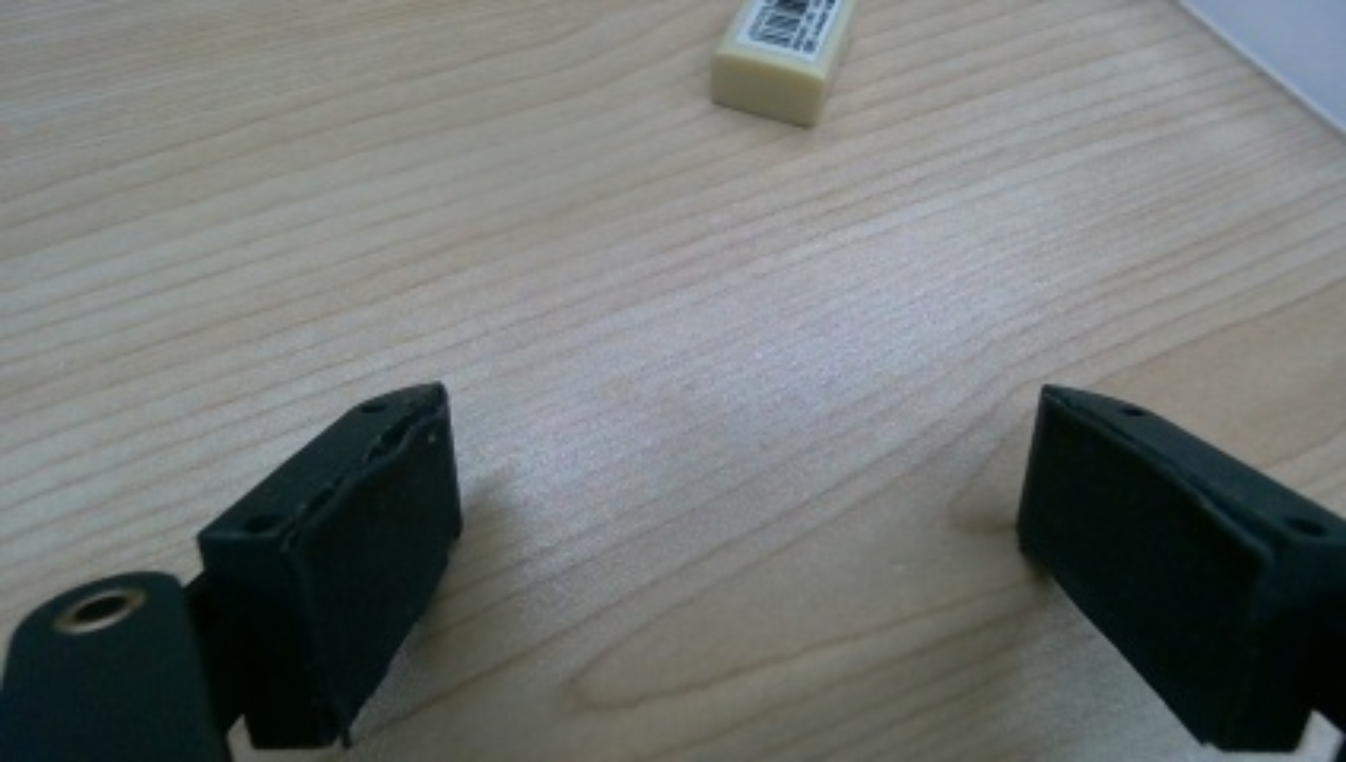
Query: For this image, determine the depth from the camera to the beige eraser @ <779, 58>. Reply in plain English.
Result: Roughly 13 cm.
